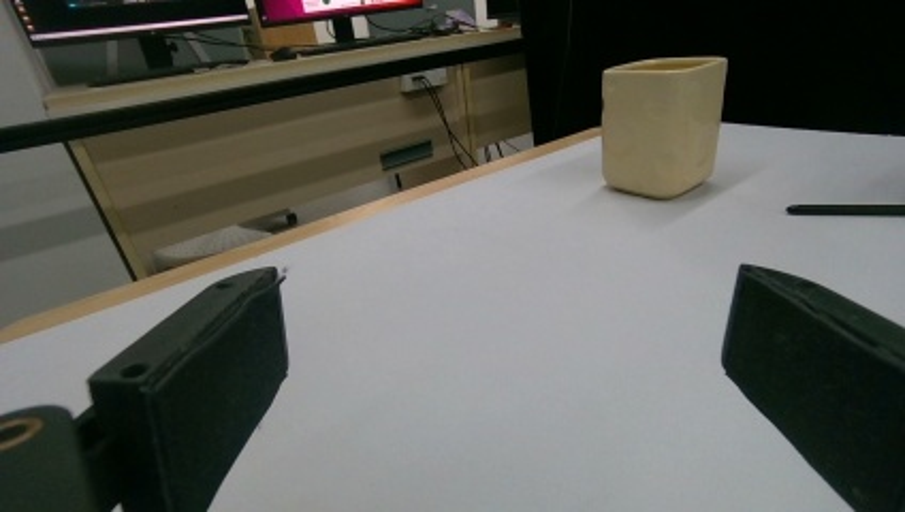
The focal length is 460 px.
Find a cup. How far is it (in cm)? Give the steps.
Position in the image: (660, 90)
Edge pixels: (602, 126), (718, 126)
Span in pixels = 718 − 602 = 116 px
True span ≈ 9.6 cm
Depth = focal length × true span ÷ span in pixels = 460 × 9.6 ÷ 116 = 38.1 cm
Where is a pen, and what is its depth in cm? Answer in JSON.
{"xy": [880, 210], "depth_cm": 33.9}
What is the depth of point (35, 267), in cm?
112.7
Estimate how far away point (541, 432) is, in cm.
20.4
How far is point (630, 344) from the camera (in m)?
0.247
